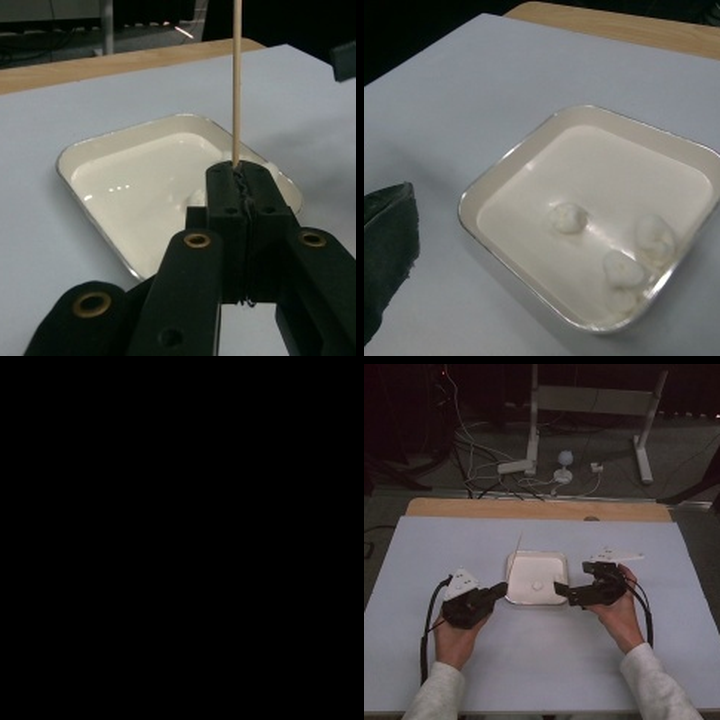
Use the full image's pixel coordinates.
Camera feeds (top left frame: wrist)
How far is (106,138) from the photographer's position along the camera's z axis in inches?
10.84

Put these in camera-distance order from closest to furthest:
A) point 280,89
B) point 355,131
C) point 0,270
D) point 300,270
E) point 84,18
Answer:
point 300,270 → point 0,270 → point 355,131 → point 280,89 → point 84,18

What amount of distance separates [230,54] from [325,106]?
206 mm

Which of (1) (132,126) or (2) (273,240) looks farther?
(1) (132,126)

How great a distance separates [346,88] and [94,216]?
16.50 inches

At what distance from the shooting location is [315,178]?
0.961ft

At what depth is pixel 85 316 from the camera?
0.05 metres

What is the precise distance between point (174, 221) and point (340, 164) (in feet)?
0.63

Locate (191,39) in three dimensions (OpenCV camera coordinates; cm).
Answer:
(10.6, -100.5, 233.0)

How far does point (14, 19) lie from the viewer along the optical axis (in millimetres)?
1523

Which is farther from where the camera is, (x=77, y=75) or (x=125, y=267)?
(x=77, y=75)

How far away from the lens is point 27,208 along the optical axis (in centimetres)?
23.3

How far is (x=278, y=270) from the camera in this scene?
74mm

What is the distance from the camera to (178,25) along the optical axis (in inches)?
97.60

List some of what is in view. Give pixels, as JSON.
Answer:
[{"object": "thin wooden skewer", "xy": [235, 76]}]

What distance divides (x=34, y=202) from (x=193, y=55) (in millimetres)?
384

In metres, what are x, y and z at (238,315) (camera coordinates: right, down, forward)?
(0.036, 0.082, 0.188)

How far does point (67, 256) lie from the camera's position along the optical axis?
20.8 centimetres
